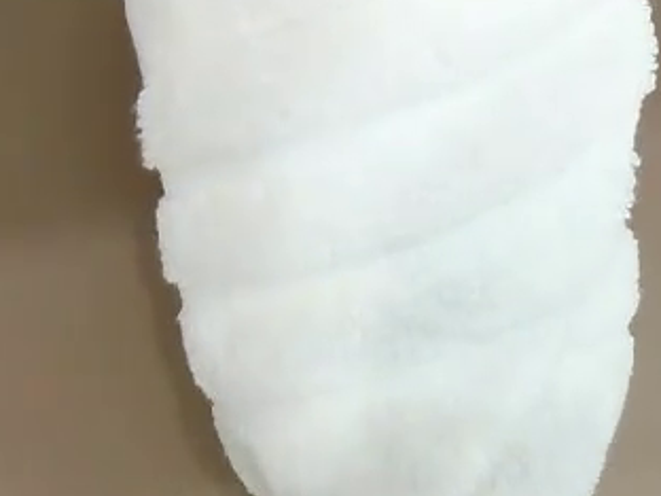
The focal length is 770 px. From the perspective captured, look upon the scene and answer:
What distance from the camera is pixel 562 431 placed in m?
0.110

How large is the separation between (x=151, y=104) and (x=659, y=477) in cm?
22.6

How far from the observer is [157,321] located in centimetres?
15.8

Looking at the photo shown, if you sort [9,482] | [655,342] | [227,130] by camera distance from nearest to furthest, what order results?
1. [227,130]
2. [9,482]
3. [655,342]

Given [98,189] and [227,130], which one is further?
[98,189]

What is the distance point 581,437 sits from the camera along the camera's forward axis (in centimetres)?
11.2

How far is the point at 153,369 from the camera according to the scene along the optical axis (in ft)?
0.523

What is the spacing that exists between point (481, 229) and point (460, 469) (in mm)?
35

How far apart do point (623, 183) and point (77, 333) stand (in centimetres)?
10.7

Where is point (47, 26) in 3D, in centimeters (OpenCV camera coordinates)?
(-5.6, -4.4, 14.0)

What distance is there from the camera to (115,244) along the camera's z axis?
0.152 meters

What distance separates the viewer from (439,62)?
93 mm

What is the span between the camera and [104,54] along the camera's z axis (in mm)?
146

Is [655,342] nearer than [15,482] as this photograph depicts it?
No

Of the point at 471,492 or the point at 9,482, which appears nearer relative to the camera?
the point at 471,492

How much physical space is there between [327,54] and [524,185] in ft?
0.103

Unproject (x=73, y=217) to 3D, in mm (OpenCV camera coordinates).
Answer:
(-51, -7, 148)

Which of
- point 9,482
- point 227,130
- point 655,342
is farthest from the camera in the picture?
point 655,342

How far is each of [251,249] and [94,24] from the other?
72 mm

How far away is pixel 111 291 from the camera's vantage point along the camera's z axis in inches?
6.02

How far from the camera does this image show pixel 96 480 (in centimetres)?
15.5

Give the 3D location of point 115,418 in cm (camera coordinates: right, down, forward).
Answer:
(-4.6, 3.5, 15.6)
